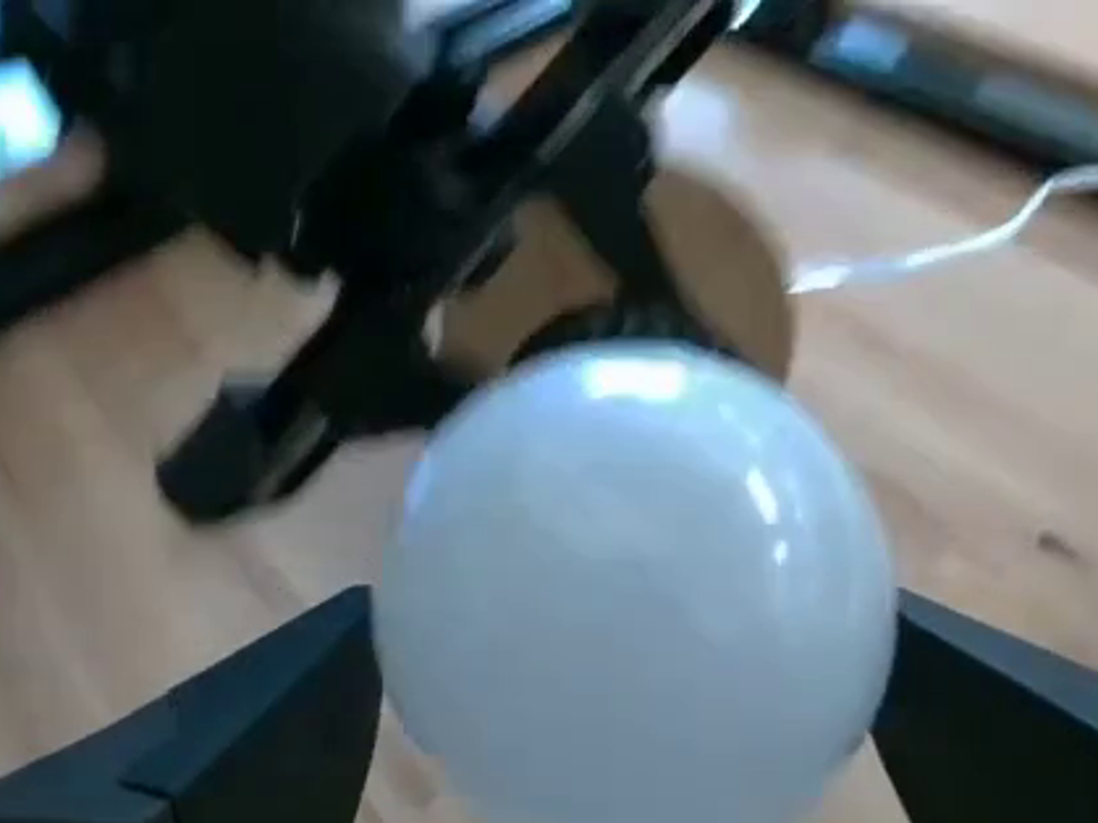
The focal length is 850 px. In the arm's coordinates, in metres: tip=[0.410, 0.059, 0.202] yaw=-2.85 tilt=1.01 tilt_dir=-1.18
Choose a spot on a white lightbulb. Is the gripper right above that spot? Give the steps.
White lightbulb: pixel (638, 604)
Where the gripper would land: (626, 618)
Gap right in the picture ≈ 0.002 m
Gap up in the picture ≈ -0.010 m
Picture right, in the arm's axes = (cos(yaw), sin(yaw)) = (cos(-2.85), sin(-2.85)) = (-0.958, -0.287)
Picture up, in the arm's axes = (-sin(yaw), cos(yaw)) = (0.287, -0.958)
Move = gap right × picture right + gap up × picture up = 0.002 × (-0.958, -0.287) + (-0.010) × (0.287, -0.958) = (-0.005, 0.009) m
Goal = tip + move = (0.410, 0.059) + (-0.005, 0.009) = (0.405, 0.068) m
Length of the move = √((-0.005)² + 0.009²) = 0.010 m
Lined up (within 0.02 m)? 0.010 < 0.02, so yes
